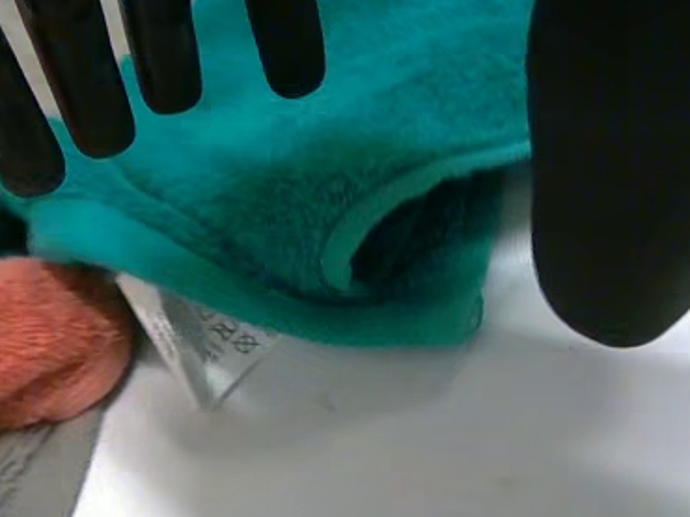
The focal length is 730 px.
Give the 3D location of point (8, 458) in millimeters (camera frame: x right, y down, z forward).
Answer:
(-91, 54, 188)

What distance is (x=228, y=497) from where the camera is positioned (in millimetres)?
158

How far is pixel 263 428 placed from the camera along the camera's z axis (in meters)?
0.169

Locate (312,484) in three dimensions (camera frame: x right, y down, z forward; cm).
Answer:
(-0.7, 4.7, 15.3)

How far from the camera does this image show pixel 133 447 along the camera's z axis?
0.185 m

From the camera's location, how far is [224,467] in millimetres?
165

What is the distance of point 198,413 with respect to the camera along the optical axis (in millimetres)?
180

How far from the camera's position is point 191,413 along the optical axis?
0.181 m

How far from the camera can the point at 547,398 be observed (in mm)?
148

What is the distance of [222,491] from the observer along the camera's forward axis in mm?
160

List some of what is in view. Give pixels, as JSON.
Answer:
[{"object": "white label", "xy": [206, 351]}]
